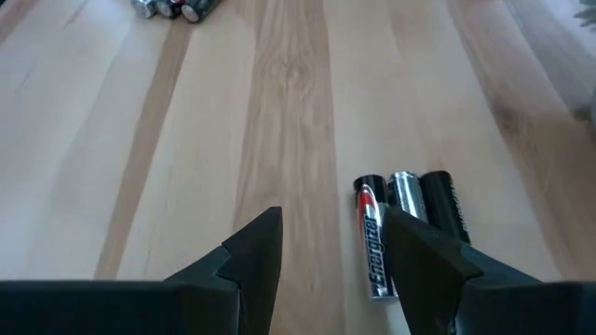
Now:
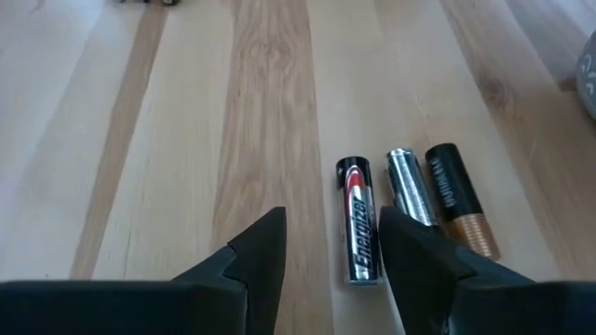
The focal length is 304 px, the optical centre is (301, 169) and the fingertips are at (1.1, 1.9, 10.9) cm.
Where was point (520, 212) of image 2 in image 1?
[532, 242]
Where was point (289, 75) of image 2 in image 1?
[307, 96]
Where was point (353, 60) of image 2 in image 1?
[370, 83]
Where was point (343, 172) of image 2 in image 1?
[357, 192]
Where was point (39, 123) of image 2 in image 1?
[68, 133]
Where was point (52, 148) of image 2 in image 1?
[80, 157]
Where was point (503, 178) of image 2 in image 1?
[515, 207]
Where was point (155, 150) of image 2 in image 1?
[178, 164]
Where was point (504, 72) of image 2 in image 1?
[518, 99]
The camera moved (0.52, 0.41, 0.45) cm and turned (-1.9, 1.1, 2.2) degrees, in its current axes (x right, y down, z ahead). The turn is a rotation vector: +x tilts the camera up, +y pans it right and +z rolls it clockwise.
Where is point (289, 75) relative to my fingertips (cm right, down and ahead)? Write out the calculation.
Match in image 1: (307, 96)
Lens distortion: small
Without the rotation = (307, 96) rotated by (1.9, -1.1, -2.2) degrees = (298, 85)
Shift in y = 85 − 75 = 10 px
Pixels from centre = 85 − 169 = -84 px
Depth = (focal length × move down − pixels from centre × move ahead) / shift = (304 × 0.41 − (-84) × 0.45) / 10 = (124.64 − (-37.8)) / 10 = 162.44 / 10 = 16.2 cm
Right of the camera = (x − centre x) × depth / focal length = (289 − 301) × 16.2 / 304 = -0.6 cm
Down from the camera = (y − centre y) × depth / focal length = (75 − 169) × 16.2 / 304 = -5.0 cm
Offset = (right, down, depth) − fingertips = (-0.6, -5.0, 16.2) − (1.1, 1.9, 10.9) = (-1.7, -6.9, 5.3) cm
Between the fingers? no
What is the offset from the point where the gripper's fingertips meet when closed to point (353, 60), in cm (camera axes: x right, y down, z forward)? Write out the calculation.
Match in image 1: (370, 83)
Lens distortion: small
Without the rotation = (370, 83) rotated by (1.9, -1.1, -2.2) degrees = (361, 70)
Shift in y = 70 − 60 = 10 px
Pixels from centre = 70 − 169 = -99 px
Depth = (focal length × move down − pixels from centre × move ahead) / shift = (304 × 0.41 − (-99) × 0.45) / 10 = (124.64 − (-44.55)) / 10 = 169.19 / 10 = 16.9 cm
Right of the camera = (x − centre x) × depth / focal length = (353 − 301) × 16.9 / 304 = 2.9 cm
Down from the camera = (y − centre y) × depth / focal length = (60 − 169) × 16.9 / 304 = -6.1 cm
Offset = (right, down, depth) − fingertips = (2.9, -6.1, 16.9) − (1.1, 1.9, 10.9) = (1.8, -8.0, 6.0) cm
Between the fingers? no
